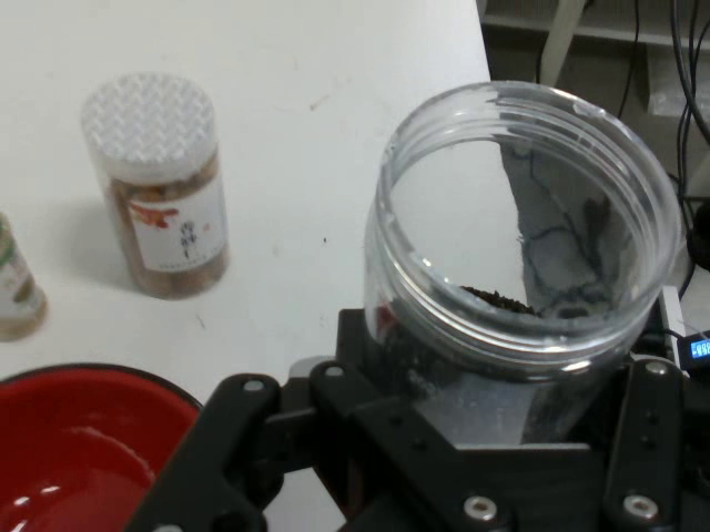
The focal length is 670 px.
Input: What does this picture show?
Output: A black gripper holds an open clear jar with some dark material inside, near a white table with a red bowl and smaller containers on it.
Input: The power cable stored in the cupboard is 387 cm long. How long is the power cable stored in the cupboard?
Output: 387 cm
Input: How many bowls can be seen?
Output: One
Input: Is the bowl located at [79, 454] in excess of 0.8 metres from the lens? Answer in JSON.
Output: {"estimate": false}
